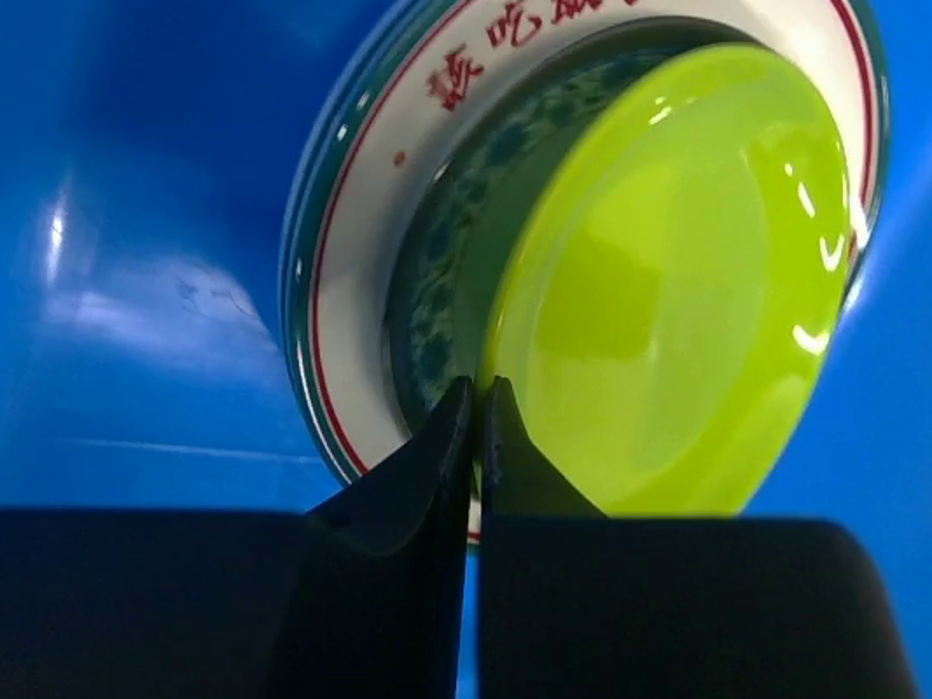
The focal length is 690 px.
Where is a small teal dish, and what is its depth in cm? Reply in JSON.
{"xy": [471, 214], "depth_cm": 16.5}
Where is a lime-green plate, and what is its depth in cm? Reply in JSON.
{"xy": [667, 310], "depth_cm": 20.1}
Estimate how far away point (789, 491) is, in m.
0.32
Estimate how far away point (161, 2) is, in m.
0.14
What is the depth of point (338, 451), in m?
0.18
